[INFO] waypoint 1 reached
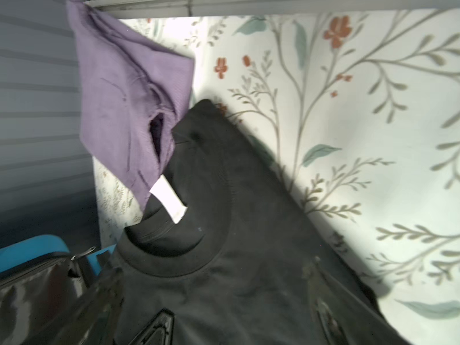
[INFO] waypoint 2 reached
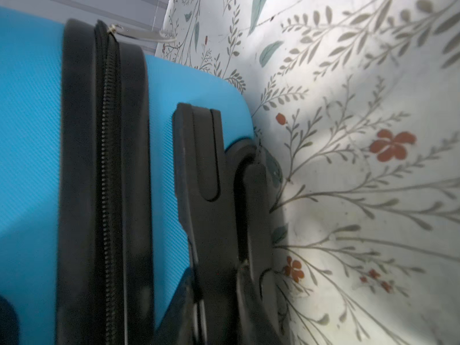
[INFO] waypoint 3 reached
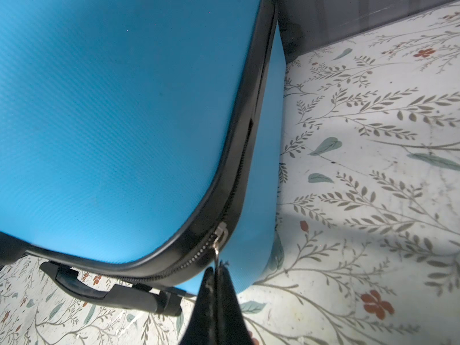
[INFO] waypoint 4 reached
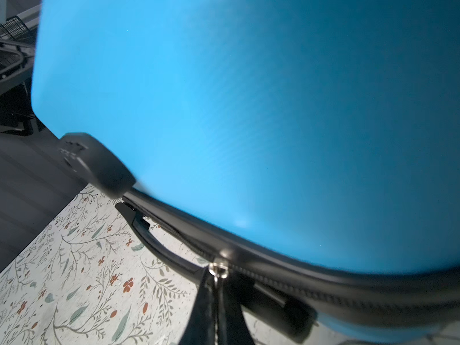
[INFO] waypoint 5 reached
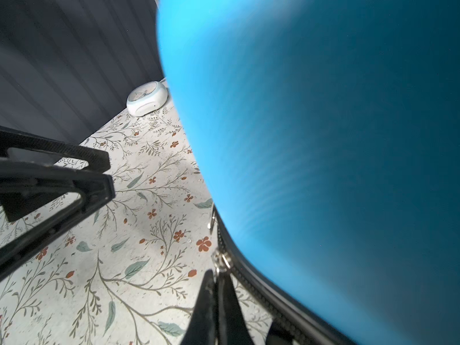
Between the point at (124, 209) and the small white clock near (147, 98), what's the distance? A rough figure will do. Approximately 0.27 m.
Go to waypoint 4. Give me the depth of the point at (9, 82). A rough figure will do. Approximately 0.15 m.
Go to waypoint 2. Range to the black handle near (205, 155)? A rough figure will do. Approximately 0.09 m.
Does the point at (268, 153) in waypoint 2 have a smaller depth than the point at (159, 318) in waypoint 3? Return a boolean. True
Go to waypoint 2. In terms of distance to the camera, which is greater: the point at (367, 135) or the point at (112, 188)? The point at (367, 135).
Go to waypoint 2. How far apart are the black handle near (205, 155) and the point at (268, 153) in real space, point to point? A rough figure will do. Approximately 0.07 m.
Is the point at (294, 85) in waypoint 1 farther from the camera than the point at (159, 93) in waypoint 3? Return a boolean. True
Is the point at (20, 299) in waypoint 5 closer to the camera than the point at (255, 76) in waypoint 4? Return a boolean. False
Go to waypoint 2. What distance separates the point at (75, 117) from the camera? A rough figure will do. Approximately 0.07 m.
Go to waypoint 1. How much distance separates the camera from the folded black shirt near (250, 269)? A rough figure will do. Approximately 0.18 m.
